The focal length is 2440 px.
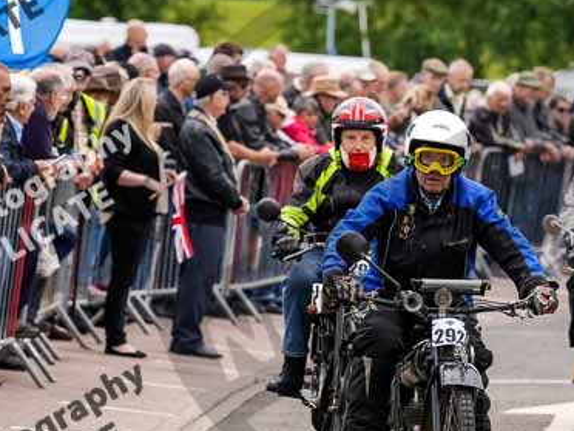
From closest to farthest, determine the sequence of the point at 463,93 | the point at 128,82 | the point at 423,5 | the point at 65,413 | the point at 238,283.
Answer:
the point at 65,413 → the point at 128,82 → the point at 238,283 → the point at 463,93 → the point at 423,5

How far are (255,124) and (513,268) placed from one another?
9.64m

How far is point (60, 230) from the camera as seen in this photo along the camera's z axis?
16091 mm

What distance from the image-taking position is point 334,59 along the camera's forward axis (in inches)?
1692

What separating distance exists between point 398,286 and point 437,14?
49.0 m

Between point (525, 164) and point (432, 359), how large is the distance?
1582 cm

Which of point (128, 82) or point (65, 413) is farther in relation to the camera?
point (128, 82)

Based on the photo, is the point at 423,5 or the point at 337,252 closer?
the point at 337,252

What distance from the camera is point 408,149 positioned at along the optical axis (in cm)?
1114

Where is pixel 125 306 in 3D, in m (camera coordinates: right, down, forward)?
(-1.11, 0.63, 16.98)

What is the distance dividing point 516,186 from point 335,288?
602 inches

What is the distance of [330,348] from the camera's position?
42.1 ft

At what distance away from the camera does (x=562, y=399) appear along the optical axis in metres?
16.4

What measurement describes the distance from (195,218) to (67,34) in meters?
22.8

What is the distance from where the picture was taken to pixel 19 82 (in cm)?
1536

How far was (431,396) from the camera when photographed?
10.6m

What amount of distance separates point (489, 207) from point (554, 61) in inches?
1905

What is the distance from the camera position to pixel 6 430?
13191 mm

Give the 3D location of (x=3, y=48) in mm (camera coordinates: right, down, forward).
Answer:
(-1746, -1029, 15205)

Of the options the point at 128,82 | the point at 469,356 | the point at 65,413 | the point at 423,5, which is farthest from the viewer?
the point at 423,5

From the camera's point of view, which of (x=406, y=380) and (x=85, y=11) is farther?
(x=85, y=11)

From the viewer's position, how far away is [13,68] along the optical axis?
51.0 ft

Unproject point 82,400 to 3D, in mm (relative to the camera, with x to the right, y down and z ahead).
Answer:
(-1220, 1106, 14671)
